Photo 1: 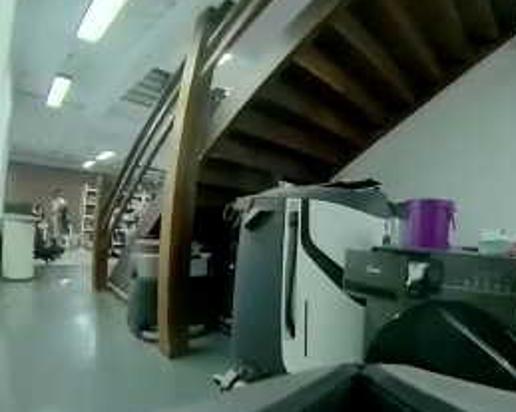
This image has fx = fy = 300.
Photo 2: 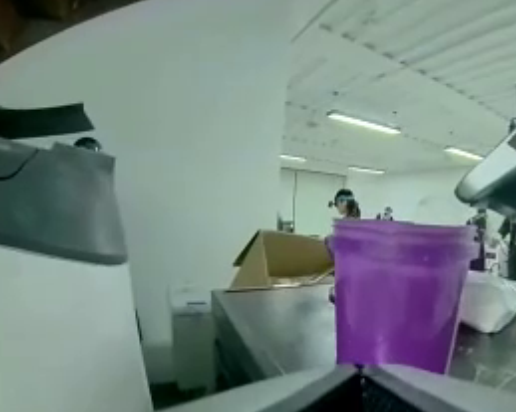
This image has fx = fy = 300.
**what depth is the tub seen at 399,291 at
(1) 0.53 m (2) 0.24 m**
2

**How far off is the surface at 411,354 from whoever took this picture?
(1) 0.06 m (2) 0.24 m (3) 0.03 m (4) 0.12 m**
2

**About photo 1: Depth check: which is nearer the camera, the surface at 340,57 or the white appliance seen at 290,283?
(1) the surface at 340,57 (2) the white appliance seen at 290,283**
2

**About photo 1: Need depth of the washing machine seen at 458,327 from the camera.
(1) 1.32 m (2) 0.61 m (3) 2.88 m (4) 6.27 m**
2

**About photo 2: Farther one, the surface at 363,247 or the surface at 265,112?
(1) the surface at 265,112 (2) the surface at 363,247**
1

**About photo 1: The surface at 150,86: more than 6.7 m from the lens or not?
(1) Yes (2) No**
2

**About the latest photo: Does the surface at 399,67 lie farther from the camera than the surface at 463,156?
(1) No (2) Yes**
1

